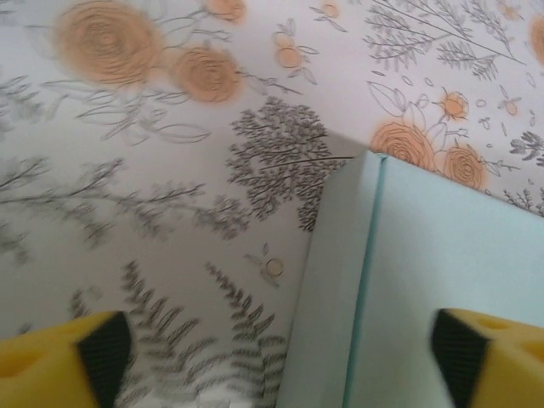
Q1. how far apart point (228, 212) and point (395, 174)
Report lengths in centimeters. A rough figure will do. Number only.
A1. 7

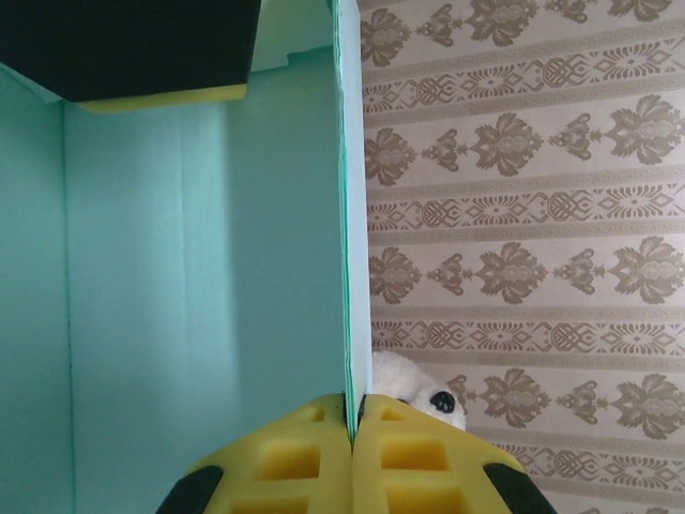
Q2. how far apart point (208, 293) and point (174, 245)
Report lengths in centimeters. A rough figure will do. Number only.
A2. 2

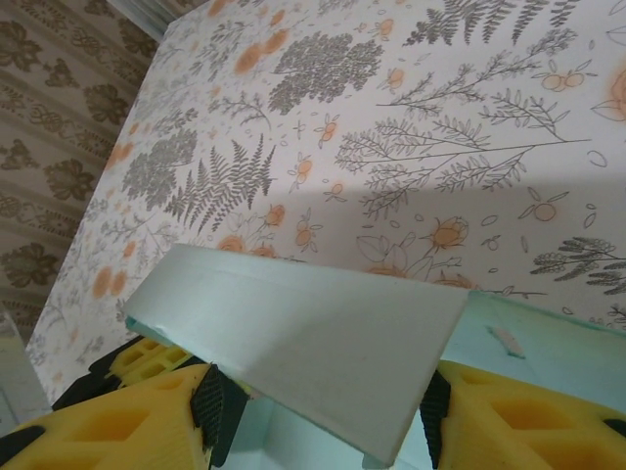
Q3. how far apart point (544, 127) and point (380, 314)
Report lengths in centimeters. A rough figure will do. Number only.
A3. 17

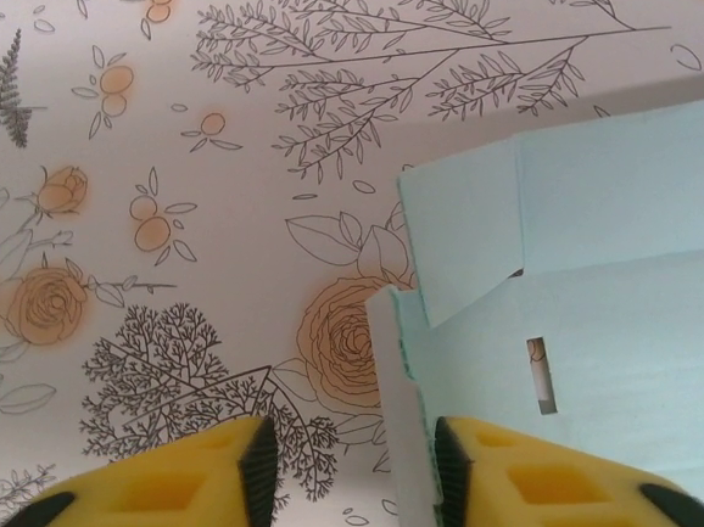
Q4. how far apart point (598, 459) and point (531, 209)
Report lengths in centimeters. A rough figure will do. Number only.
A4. 7

